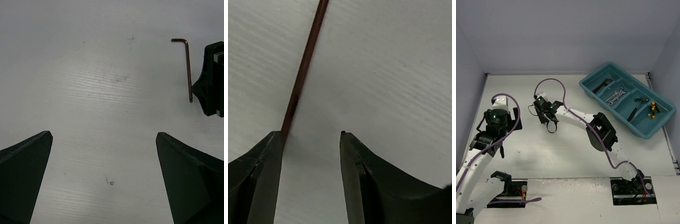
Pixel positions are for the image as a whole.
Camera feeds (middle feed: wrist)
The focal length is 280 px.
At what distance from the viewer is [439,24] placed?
15.6 cm

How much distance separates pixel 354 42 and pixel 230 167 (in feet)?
0.316

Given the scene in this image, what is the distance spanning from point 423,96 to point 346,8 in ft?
0.221

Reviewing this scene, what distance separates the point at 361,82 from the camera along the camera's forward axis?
16.0 centimetres

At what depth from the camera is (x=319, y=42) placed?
0.152 m

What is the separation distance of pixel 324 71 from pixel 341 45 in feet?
0.056

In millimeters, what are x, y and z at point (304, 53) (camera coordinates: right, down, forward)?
(-20, -33, 152)

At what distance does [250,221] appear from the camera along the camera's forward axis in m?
0.075

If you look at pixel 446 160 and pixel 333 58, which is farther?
pixel 446 160

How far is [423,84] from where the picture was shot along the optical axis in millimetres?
164

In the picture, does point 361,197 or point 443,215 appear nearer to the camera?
point 443,215

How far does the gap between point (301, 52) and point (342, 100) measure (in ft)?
0.120

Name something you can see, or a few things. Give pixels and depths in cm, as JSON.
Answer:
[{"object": "thin brown L-shaped hex key", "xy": [312, 44], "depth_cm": 15.1}, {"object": "white table", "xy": [438, 72], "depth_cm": 16.3}]

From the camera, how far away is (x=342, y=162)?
0.134 metres

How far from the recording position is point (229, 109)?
6.17 inches

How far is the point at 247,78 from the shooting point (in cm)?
15.3

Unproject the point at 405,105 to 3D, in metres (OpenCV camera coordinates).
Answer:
(0.038, -0.004, 0.166)

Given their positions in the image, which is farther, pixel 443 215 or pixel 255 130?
pixel 255 130
